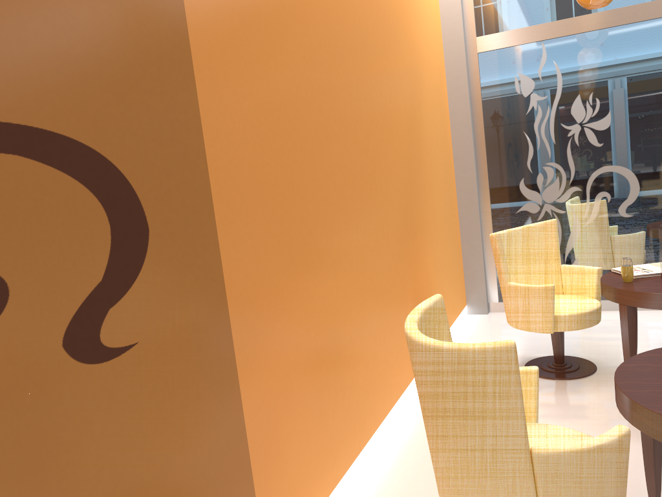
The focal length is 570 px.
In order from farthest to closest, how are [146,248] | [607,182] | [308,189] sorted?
[607,182] → [308,189] → [146,248]

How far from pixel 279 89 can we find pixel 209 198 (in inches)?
28.6

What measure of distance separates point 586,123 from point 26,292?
5.00 meters

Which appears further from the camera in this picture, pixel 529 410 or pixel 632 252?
pixel 632 252

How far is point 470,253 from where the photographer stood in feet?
18.5

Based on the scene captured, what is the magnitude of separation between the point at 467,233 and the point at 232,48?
3.95m

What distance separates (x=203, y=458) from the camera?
1794 millimetres

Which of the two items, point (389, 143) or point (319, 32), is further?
point (389, 143)

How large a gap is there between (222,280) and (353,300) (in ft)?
3.85

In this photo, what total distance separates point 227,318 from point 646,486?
203cm

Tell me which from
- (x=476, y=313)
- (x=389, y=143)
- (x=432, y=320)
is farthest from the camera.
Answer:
(x=476, y=313)

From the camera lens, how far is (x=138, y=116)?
63.8 inches

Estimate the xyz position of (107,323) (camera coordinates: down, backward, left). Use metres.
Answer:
(0.19, -1.47, 0.57)

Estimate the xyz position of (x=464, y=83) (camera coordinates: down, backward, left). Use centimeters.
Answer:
(-155, -539, -125)

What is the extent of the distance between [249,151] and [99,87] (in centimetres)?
72

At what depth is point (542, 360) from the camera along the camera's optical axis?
13.9 feet

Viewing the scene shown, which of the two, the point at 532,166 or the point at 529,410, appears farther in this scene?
the point at 532,166

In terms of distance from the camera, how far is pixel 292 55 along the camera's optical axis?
252cm

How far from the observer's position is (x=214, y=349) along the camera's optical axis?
1.88 metres

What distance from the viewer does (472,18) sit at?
5336mm

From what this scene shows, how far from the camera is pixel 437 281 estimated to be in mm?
4678

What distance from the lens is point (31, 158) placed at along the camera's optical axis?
130 centimetres

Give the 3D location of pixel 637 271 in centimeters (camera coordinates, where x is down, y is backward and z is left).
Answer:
(15, -363, -194)
